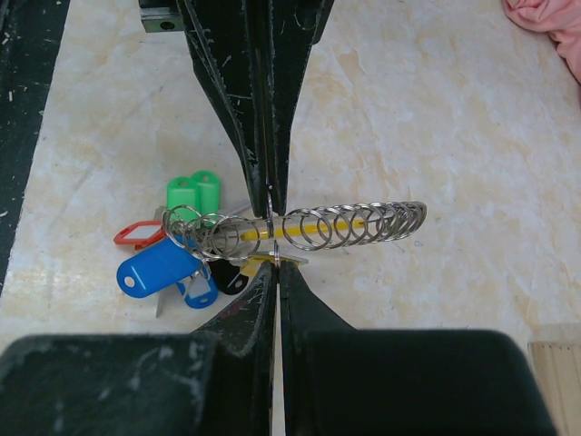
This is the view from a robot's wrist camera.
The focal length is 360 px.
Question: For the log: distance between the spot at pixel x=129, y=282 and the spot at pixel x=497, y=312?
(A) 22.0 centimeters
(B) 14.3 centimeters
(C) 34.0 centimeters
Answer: (C) 34.0 centimeters

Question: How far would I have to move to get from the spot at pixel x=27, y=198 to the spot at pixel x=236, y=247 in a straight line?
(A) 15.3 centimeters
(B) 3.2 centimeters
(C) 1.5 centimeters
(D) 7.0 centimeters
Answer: (A) 15.3 centimeters

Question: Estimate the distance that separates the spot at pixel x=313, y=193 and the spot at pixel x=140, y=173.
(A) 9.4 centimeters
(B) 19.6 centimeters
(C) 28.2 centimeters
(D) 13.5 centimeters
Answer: (D) 13.5 centimeters

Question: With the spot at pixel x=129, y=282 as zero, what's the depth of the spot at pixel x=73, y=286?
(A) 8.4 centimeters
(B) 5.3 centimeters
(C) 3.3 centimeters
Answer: (C) 3.3 centimeters

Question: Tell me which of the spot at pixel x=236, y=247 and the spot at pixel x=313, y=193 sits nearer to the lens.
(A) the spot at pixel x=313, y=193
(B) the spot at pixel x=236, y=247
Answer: (B) the spot at pixel x=236, y=247

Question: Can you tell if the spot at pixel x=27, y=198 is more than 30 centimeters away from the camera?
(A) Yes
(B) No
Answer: (B) No

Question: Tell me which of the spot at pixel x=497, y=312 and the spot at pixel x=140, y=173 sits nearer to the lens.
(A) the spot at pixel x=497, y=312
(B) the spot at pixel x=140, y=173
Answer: (B) the spot at pixel x=140, y=173

